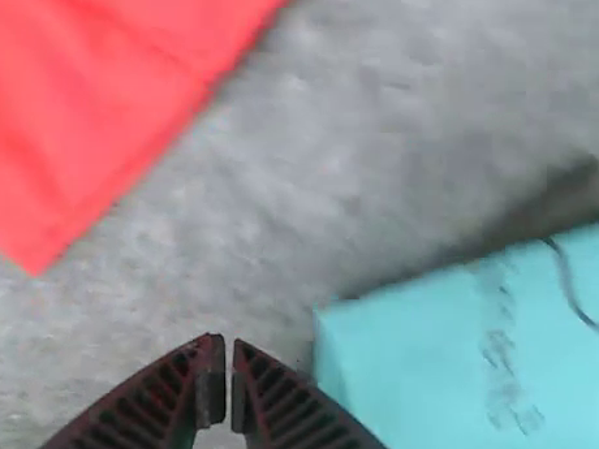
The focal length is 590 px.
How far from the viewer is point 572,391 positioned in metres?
0.255

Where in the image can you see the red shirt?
(47, 76)

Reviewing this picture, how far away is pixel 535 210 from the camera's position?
25.9 cm

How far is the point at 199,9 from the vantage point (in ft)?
0.676

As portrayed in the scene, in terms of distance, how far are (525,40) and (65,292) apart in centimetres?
21.5

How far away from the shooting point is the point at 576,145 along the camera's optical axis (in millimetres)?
264

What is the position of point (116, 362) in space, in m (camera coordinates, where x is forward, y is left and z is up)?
(0.251, 0.080, -0.060)

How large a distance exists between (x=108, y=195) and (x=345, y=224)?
9.9 centimetres

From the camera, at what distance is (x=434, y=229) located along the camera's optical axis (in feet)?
0.861

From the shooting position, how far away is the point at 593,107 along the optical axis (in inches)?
10.29

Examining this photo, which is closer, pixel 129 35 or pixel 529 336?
pixel 129 35

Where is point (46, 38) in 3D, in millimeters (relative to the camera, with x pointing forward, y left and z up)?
(208, 89, 66)

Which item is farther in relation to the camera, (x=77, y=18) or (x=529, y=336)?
(x=529, y=336)

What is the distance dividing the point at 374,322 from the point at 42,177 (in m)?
0.139

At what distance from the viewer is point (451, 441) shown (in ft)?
0.781

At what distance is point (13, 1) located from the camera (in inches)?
8.16

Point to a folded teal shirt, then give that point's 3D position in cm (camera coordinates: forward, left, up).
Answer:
[516,375], at (24.6, -9.0, -6.3)

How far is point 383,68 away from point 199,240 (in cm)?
10.2
